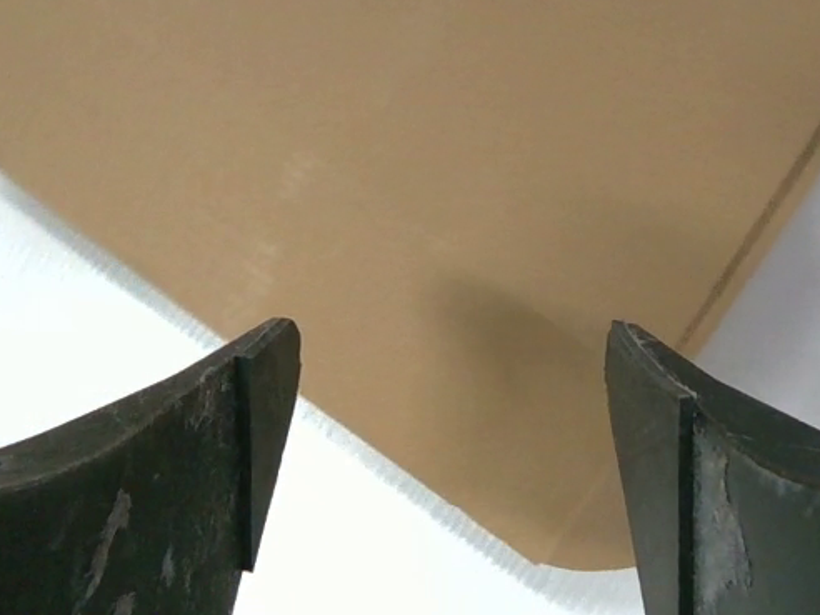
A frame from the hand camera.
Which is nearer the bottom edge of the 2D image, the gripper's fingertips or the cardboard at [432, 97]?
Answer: the gripper's fingertips
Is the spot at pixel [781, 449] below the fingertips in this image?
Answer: yes
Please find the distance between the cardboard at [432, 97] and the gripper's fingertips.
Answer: 8.6 cm
